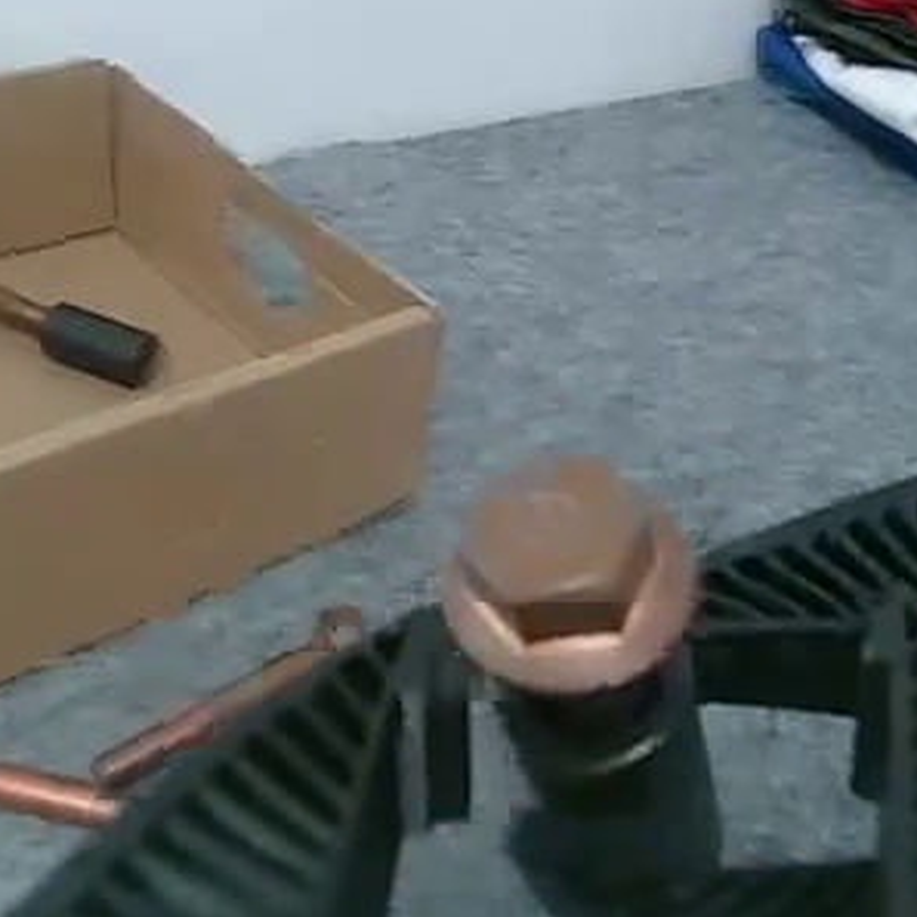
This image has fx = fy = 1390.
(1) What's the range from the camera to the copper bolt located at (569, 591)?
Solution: approximately 0.12 metres
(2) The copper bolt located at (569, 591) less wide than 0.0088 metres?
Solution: no
